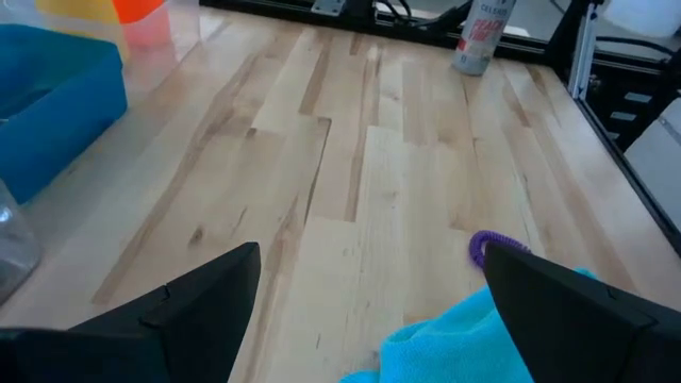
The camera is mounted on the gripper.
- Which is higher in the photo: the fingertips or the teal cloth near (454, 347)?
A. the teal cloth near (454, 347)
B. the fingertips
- B
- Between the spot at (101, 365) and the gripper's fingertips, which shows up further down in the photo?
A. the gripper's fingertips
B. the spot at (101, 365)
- B
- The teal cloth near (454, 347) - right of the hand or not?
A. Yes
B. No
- A
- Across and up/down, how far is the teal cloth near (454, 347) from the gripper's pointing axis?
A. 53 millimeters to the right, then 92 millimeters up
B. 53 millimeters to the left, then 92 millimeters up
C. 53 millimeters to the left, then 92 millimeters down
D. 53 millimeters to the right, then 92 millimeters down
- D
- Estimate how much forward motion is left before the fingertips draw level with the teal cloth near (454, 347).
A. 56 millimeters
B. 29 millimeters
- A
